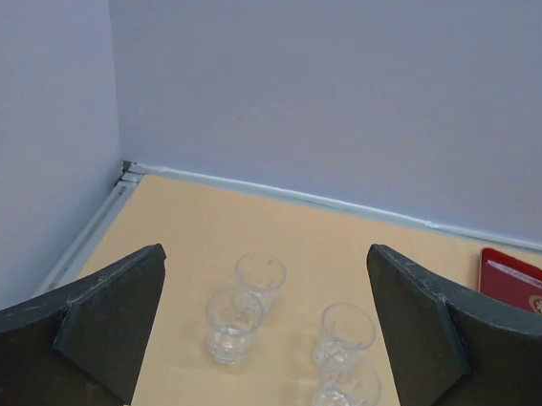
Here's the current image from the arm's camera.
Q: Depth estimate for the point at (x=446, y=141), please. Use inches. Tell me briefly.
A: The point at (x=446, y=141) is at a depth of 25.1 in.
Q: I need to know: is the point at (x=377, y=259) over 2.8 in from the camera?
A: yes
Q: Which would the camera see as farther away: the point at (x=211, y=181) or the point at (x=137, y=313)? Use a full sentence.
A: Of the point at (x=211, y=181) and the point at (x=137, y=313), the more remote from the camera is the point at (x=211, y=181).
